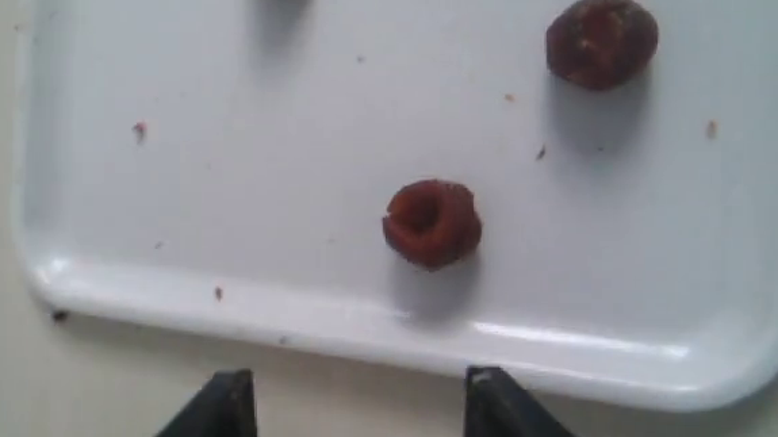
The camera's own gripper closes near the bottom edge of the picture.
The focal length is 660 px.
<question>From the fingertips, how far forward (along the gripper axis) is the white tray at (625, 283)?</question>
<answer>7.6 cm</answer>
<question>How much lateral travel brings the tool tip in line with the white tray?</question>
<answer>Right: 7.8 cm</answer>
